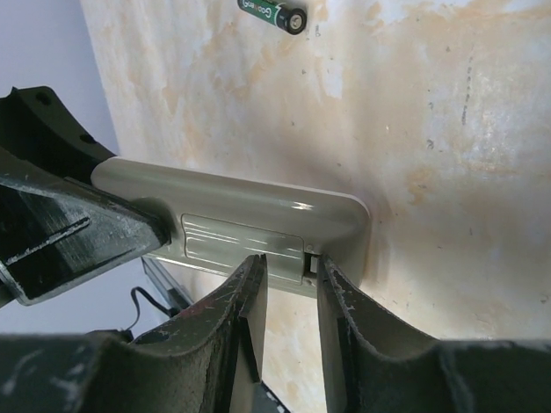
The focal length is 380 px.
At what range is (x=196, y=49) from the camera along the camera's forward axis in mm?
257

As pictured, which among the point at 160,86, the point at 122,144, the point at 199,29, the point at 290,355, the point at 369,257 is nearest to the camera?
the point at 369,257

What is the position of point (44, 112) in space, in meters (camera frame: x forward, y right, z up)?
(0.210, -0.123, 0.050)

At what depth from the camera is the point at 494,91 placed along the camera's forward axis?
0.097 metres

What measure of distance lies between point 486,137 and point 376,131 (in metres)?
0.042

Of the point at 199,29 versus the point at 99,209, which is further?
the point at 199,29

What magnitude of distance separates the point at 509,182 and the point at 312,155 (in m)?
0.091

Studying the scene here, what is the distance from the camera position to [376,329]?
0.251 ft

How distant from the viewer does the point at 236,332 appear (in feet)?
0.280

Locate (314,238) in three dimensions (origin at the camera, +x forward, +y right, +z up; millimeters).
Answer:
(148, 15, -13)

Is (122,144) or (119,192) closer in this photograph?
(119,192)

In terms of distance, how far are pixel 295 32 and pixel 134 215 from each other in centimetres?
10.2

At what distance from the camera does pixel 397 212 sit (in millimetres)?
139

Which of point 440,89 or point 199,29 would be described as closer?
point 440,89

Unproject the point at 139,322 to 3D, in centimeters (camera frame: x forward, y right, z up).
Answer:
(73.3, -25.7, -22.1)

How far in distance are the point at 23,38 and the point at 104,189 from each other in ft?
1.812

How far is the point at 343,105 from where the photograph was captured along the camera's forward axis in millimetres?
149

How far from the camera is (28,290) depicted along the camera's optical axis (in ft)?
0.612

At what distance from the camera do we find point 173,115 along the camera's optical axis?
1.111 ft

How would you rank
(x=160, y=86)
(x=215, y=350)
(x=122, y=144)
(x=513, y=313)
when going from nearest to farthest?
(x=215, y=350), (x=513, y=313), (x=160, y=86), (x=122, y=144)

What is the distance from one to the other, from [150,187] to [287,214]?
2.51 inches

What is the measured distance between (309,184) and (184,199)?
0.059 m

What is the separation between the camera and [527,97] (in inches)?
3.55
